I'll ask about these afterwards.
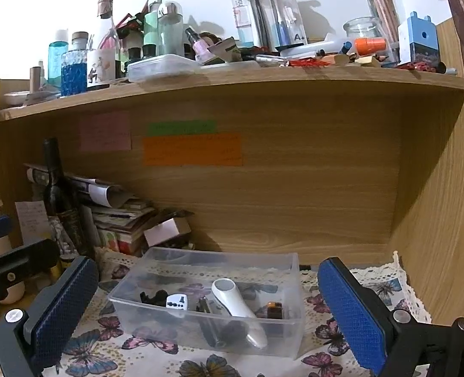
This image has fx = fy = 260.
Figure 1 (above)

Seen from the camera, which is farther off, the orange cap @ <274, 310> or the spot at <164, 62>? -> orange cap @ <274, 310>
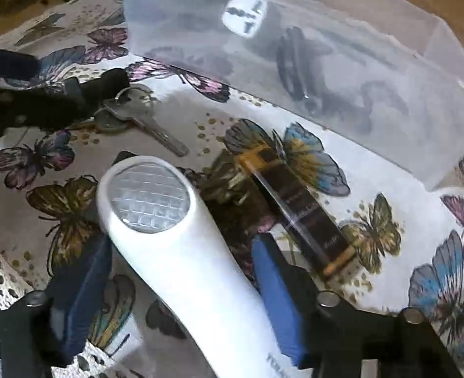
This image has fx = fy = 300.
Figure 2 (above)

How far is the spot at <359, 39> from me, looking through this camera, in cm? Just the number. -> 13.5
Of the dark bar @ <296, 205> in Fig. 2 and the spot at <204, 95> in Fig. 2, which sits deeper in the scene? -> spot at <204, 95> in Fig. 2
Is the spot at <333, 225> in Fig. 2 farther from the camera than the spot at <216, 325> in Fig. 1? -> no
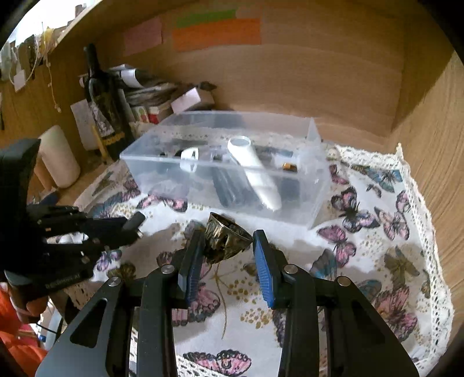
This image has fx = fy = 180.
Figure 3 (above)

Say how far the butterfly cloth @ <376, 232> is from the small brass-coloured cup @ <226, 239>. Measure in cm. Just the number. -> 20.5
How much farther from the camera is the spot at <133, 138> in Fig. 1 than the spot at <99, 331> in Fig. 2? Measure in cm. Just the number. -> 42.0
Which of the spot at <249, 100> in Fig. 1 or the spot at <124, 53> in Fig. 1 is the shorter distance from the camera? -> spot at <124, 53> in Fig. 1
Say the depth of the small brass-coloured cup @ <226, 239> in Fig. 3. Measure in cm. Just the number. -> 10.5
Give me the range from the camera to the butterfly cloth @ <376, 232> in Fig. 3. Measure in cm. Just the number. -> 16.7
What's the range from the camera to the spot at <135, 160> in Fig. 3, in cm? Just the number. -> 20.7
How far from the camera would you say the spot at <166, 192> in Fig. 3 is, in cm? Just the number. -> 23.7
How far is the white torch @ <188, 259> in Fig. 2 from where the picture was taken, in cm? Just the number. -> 10.3
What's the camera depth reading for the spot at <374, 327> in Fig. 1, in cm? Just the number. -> 6.6
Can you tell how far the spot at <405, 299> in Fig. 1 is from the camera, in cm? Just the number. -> 34.0
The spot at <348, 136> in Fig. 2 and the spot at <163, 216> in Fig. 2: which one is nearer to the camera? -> spot at <163, 216> in Fig. 2
